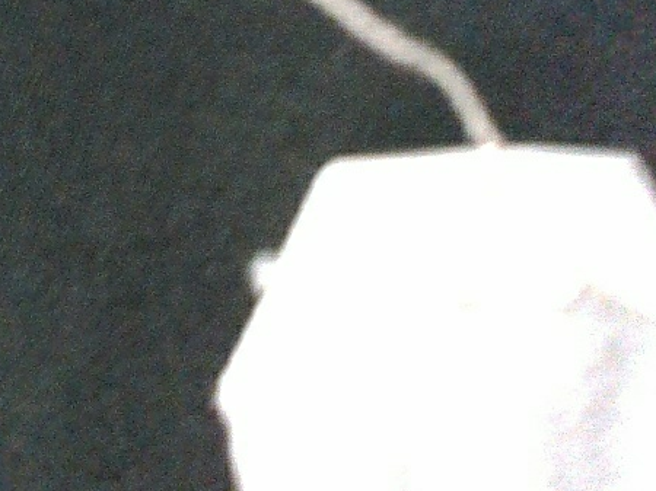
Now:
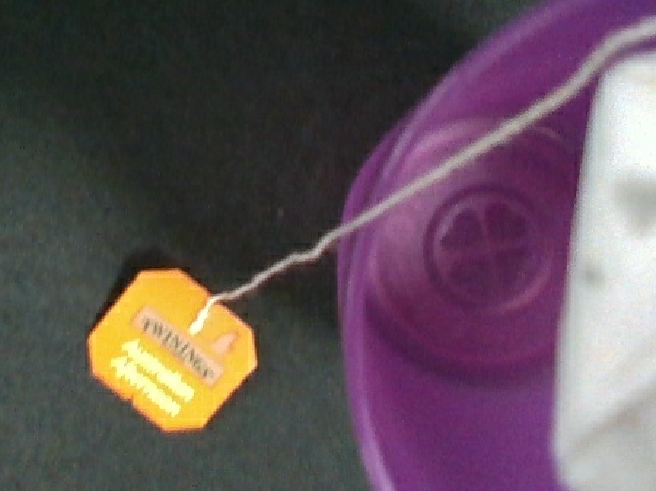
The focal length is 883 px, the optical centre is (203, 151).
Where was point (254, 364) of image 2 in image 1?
out of view
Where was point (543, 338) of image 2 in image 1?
out of view
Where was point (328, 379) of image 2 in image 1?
out of view
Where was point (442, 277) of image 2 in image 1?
out of view
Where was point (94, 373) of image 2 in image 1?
out of view
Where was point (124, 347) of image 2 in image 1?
out of view
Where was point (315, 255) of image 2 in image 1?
out of view
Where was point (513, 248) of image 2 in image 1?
out of view
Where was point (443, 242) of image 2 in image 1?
out of view
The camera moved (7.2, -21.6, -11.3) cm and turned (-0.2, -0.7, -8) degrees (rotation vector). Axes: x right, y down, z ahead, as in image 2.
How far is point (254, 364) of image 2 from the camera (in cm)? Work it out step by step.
In image 1: out of view, so can't triangulate
Depth ≈ 17.7 cm
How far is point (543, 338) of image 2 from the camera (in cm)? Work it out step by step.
In image 1: out of view, so can't triangulate
Depth ≈ 17.4 cm
